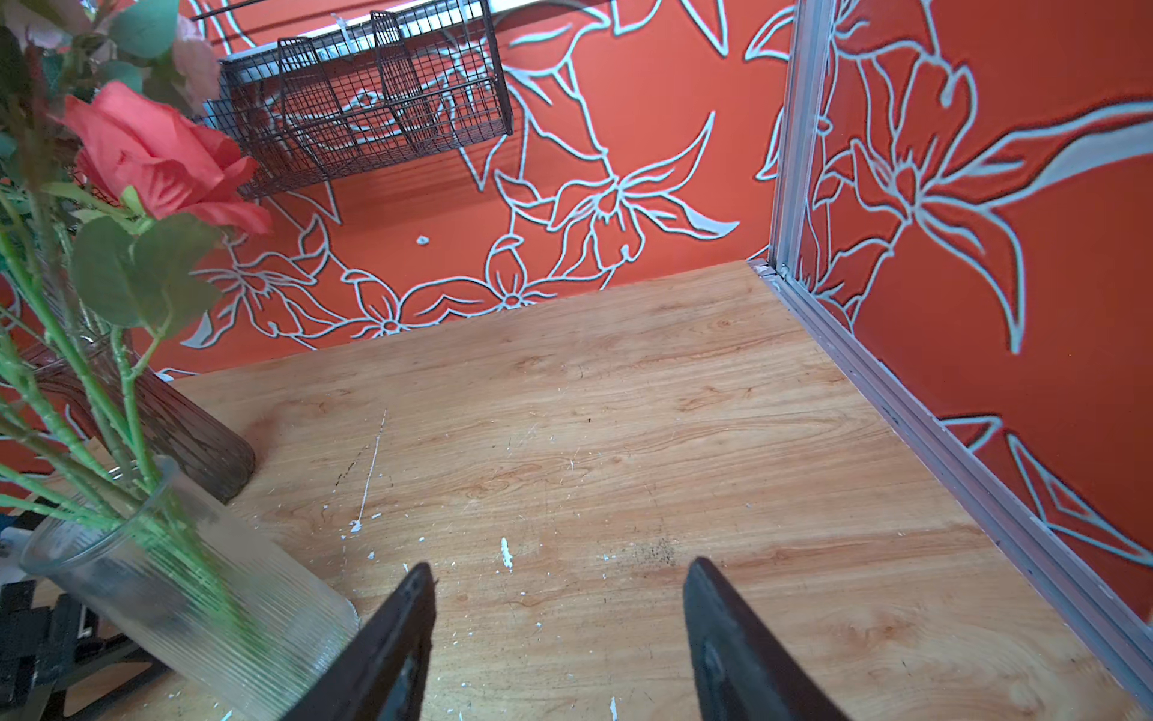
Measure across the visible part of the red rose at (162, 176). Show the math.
Actual size ~ 5.3 cm
Edges: (146, 212), (189, 121)
Size in the image = sqrt((189 - 146)**2 + (212 - 121)**2) = 101 px
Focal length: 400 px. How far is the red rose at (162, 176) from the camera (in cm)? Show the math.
Depth = focal length * actual size / size in the image = 400 * 5.3 / 101 = 21.0 cm
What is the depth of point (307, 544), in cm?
41.9
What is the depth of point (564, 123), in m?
0.573
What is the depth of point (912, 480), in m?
0.339
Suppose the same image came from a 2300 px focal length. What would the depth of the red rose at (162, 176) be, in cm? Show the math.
Depth = focal length * actual size / size in the image = 2300 * 5.3 / 101 = 120.7 cm
